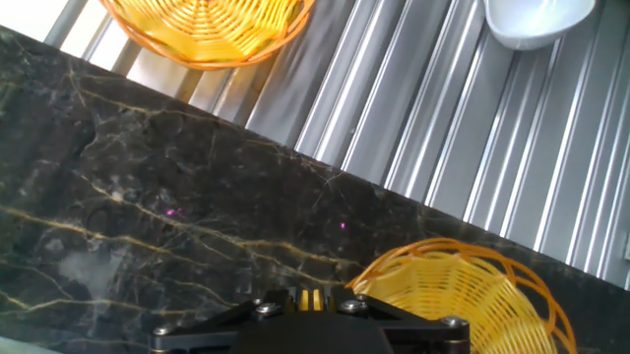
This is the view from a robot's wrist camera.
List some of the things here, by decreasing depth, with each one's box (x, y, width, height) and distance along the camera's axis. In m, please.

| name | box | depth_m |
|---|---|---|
| yellow wicker basket | [347, 238, 230, 116] | 0.325 |
| yellow wicker basket | [100, 0, 214, 70] | 0.286 |

